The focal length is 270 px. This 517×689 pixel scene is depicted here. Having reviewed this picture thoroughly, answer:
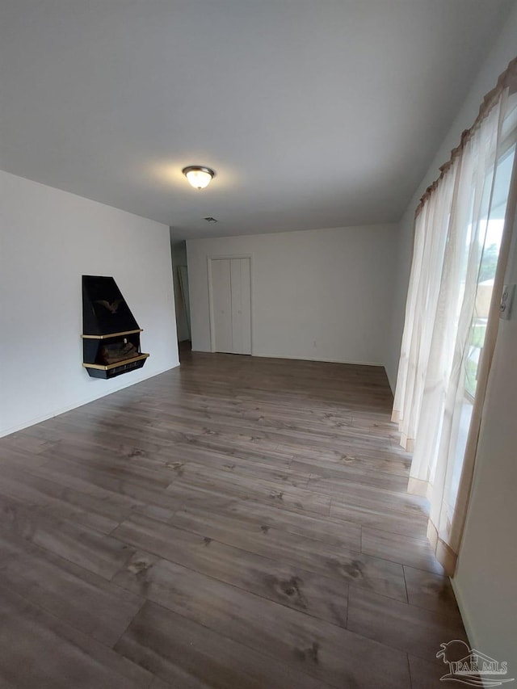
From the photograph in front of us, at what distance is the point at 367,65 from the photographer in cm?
133

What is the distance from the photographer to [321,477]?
202cm

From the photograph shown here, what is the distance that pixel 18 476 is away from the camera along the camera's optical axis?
6.73 ft

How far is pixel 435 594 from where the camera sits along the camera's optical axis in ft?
4.03

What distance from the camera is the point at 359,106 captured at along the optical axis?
5.34 ft

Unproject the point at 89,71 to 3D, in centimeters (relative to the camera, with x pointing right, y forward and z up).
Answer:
(-87, 137, 140)

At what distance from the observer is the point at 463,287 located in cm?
152

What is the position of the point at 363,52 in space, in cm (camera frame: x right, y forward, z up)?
(49, 125, 137)

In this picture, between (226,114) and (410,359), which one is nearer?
(226,114)

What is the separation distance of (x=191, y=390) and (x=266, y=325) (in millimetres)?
2376

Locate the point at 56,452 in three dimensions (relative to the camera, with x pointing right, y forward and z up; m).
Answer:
(-1.80, 2.37, -0.96)

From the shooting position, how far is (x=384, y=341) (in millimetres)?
4926

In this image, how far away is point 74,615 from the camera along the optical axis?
45.5 inches

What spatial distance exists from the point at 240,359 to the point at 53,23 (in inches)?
187

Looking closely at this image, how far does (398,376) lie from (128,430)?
9.47 ft

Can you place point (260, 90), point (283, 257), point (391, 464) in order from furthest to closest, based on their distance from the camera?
point (283, 257), point (391, 464), point (260, 90)

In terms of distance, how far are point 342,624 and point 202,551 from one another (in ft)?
2.43

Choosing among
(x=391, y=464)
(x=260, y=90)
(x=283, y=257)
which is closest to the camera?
(x=260, y=90)

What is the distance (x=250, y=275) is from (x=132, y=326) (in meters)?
2.69

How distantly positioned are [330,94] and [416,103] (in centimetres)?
54

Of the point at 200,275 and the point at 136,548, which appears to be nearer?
the point at 136,548

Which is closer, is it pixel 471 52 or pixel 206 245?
pixel 471 52

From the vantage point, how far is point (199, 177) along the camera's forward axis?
8.00ft
